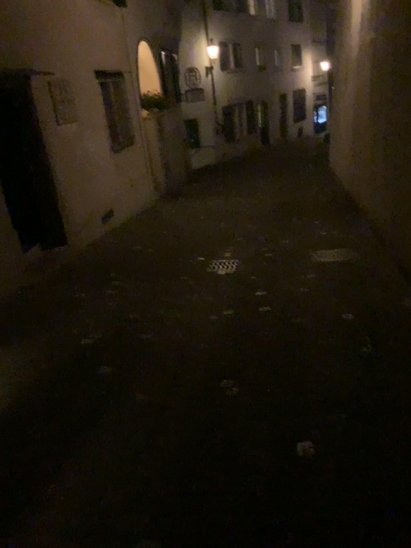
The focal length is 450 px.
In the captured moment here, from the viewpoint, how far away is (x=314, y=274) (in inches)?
176

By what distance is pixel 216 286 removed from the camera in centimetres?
455

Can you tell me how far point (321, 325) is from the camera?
3385 mm

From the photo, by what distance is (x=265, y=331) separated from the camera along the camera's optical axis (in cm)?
345

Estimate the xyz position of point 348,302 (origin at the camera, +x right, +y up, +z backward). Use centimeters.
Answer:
(120, -28, -378)

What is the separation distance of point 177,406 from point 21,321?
207 centimetres

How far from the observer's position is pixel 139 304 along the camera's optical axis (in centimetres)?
428

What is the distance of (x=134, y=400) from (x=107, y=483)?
2.23 ft

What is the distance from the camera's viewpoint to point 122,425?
2.48 m

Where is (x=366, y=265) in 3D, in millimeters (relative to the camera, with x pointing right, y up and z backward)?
(1594, 25, -4477)

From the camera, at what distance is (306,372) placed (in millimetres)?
2771

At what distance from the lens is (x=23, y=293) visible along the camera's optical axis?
4844 mm

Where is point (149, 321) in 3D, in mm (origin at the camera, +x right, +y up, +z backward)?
(-468, -454, -3881)

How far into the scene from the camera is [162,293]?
14.9ft
